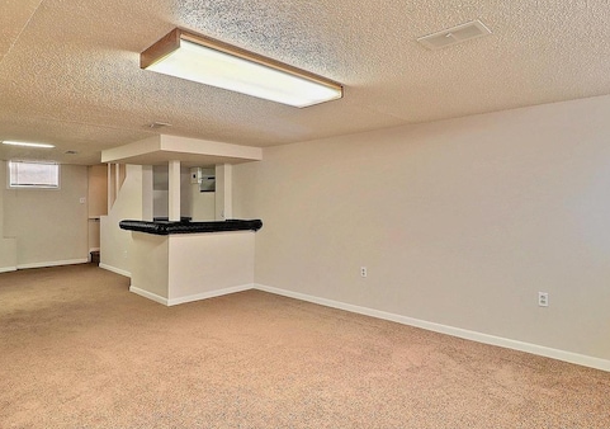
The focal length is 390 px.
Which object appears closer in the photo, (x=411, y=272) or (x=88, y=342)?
(x=88, y=342)

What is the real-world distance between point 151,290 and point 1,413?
2.95m

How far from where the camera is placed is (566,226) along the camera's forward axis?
3.37 metres

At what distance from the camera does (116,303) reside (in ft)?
15.7

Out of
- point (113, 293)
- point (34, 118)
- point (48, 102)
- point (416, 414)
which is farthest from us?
point (113, 293)

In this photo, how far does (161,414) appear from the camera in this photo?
2.27 m

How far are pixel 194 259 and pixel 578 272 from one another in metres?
4.12

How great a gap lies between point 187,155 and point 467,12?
407 cm

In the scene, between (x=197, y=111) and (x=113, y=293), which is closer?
(x=197, y=111)

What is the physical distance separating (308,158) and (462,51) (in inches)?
122

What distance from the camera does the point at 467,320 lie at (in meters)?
3.87

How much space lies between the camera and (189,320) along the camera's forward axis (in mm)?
4183

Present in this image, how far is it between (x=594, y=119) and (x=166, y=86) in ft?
10.8

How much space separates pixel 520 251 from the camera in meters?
3.58

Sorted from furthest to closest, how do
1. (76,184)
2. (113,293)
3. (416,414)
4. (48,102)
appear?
(76,184), (113,293), (48,102), (416,414)

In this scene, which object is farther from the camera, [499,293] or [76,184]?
[76,184]

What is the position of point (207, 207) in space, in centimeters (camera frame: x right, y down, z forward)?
(-184, -13, 723)

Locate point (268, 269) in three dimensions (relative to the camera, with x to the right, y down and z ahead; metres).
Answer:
(-0.56, 0.82, 5.79)

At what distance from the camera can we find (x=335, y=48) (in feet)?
7.13

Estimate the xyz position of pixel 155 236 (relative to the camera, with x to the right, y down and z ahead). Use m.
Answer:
(-2.00, 0.30, 5.08)

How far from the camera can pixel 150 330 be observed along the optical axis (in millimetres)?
3812

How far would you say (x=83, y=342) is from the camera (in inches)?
135

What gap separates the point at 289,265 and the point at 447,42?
385 centimetres
